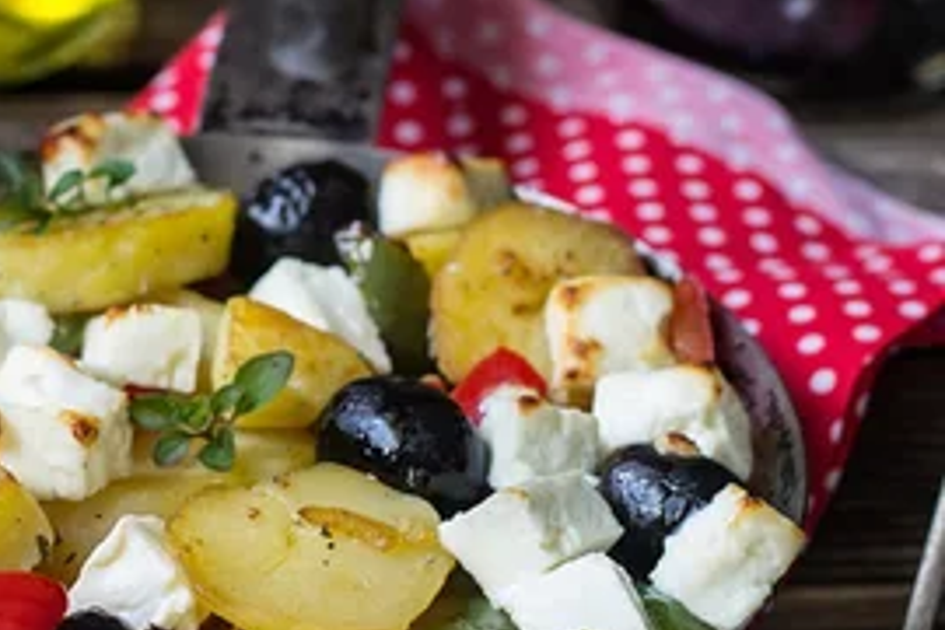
The scene depth at the feta cheese cube at [530, 533] is 78.5 centimeters.
From the lens, the black olive at [407, 439] is about 81.2 centimeters away.
The camera sees the spot at [124, 596] at a depth of 77.6 centimeters.
